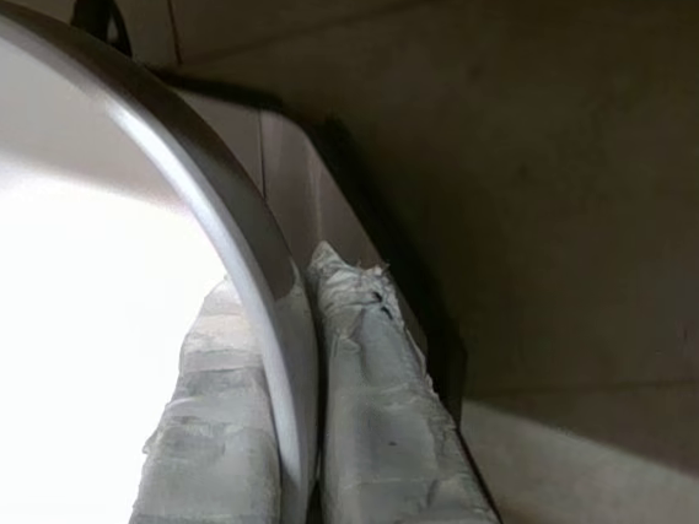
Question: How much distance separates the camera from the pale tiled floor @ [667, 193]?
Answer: Estimated at 65.1 cm.

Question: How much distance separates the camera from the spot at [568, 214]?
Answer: Estimated at 67.2 cm.

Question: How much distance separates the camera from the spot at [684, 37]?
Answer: Estimated at 63.8 cm.

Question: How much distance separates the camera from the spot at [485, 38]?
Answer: Estimated at 67.6 cm.

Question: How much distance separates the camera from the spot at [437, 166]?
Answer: Estimated at 69.5 cm.

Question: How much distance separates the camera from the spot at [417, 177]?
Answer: Estimated at 70.0 cm.

